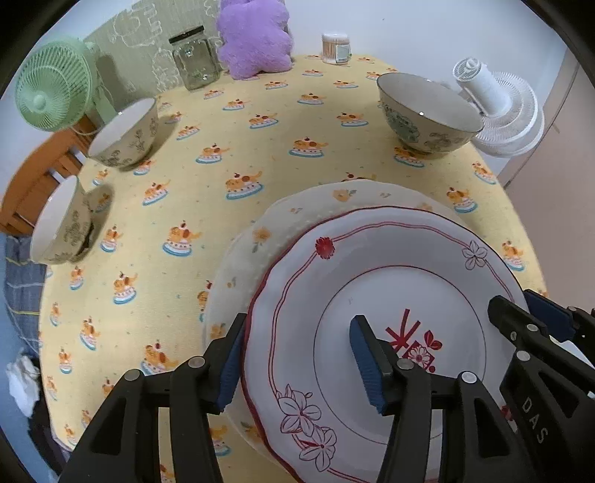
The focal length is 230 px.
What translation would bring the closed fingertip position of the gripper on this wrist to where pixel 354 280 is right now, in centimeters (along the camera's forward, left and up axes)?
(0.5, -3.3, 2.2)

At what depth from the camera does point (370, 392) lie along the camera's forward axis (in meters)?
0.075

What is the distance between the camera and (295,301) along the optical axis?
117 millimetres

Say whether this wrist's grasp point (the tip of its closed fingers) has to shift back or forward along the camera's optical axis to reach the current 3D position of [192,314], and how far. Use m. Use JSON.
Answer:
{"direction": "forward", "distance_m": 0.039}

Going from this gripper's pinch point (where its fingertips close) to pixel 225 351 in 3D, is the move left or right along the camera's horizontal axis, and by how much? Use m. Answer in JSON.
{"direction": "left", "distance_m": 0.030}

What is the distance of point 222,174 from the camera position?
0.733ft

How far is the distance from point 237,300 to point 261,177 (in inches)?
5.47

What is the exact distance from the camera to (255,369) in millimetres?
92

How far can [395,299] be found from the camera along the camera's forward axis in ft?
0.431

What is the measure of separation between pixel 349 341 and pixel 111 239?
0.279 metres

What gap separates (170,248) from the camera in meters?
0.194

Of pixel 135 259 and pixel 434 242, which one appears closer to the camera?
pixel 434 242

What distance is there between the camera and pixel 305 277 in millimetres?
121

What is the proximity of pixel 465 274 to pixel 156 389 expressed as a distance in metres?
0.181

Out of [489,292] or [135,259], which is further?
[135,259]

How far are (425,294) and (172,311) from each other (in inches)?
7.73

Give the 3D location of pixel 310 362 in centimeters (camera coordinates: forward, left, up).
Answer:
(11.1, -0.5, -5.4)

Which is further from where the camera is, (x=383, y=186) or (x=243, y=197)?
(x=243, y=197)

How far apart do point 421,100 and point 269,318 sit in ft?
0.967

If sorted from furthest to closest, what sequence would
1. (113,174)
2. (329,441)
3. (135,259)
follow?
(113,174) > (135,259) > (329,441)

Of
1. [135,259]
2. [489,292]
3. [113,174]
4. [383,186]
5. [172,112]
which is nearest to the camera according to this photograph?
[489,292]

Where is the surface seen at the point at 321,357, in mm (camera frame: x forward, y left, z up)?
(116, -12, -53)

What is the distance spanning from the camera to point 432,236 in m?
0.133

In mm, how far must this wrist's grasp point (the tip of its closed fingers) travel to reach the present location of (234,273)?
47

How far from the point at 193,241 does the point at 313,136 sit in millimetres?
175

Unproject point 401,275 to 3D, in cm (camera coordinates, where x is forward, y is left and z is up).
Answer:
(13.7, -6.5, -1.0)

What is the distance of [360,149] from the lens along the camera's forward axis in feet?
0.738
